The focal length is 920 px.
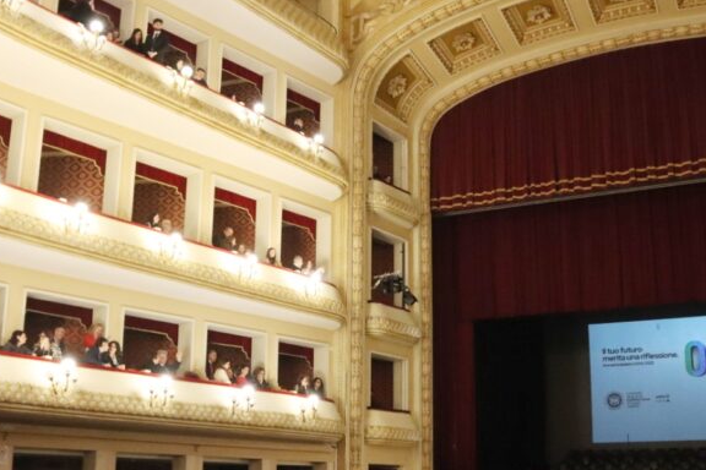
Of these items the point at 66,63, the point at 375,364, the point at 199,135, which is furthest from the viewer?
the point at 375,364

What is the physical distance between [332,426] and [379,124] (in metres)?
6.70

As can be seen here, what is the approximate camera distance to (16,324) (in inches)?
512

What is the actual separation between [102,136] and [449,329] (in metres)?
8.74

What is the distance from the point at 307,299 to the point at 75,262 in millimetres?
4782

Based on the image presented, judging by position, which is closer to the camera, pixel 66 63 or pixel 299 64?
pixel 66 63

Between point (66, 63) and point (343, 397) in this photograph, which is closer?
point (66, 63)

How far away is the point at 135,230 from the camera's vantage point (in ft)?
46.4

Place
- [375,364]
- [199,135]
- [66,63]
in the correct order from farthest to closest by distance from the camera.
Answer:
[375,364] → [199,135] → [66,63]

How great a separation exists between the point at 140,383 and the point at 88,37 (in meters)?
5.11

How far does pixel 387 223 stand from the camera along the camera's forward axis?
19.3m

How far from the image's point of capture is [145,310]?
1493cm

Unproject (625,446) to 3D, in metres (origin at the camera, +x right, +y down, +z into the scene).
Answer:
(5.83, 4.52, 19.62)

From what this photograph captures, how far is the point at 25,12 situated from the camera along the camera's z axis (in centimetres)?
1271

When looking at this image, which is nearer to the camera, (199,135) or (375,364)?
(199,135)

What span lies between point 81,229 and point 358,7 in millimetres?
8445

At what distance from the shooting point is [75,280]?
13971 millimetres

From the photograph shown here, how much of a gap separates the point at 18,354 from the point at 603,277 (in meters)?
11.5

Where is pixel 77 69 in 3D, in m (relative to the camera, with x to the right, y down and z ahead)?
(-3.92, -2.36, 13.24)

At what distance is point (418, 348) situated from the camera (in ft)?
63.2

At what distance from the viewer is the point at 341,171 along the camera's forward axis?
18.0m

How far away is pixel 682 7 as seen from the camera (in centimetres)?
1811

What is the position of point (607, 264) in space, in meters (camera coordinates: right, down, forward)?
(5.12, 0.62, 18.71)
